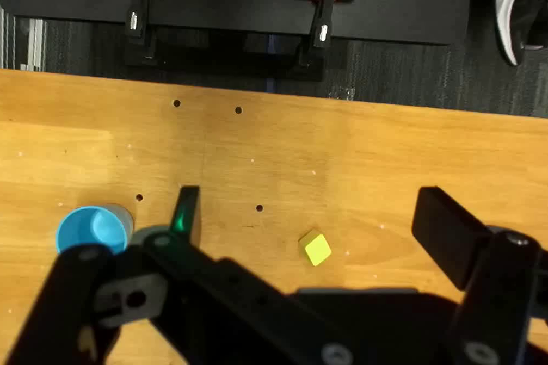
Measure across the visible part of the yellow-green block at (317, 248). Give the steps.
True span ≈ 3.9 cm
Edges: (307, 233), (324, 259)
Apparent span = √((324 − 307)² + (259 − 233)²) = 31 px
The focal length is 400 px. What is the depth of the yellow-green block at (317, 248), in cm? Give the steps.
Distance = focal length × true span ÷ apparent span = 400 × 3.9 ÷ 31 = 50.3 cm
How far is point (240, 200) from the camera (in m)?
0.52
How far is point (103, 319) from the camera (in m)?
0.10
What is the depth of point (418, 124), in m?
0.53
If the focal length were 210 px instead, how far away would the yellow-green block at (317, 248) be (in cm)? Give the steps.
Distance = focal length × true span ÷ apparent span = 210 × 3.9 ÷ 31 = 26.4 cm
